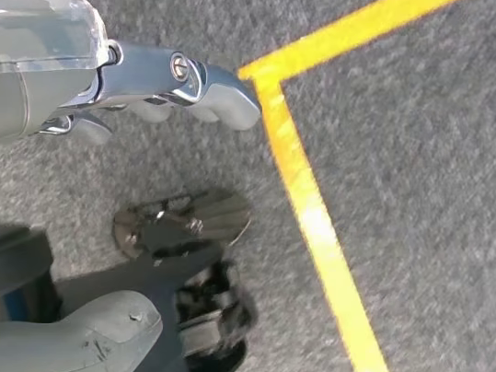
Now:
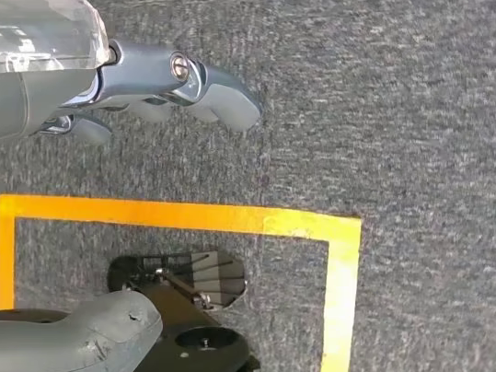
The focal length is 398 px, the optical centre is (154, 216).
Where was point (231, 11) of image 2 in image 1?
out of view
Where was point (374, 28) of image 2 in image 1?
out of view
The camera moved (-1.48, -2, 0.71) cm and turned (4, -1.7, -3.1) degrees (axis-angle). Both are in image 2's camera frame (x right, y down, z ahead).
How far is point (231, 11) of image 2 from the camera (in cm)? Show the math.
Match in image 1: out of view, so can't triangulate
Estimated depth ≈ 20.7 cm
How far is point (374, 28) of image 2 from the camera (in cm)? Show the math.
Match in image 1: out of view, so can't triangulate
Estimated depth ≈ 19.2 cm
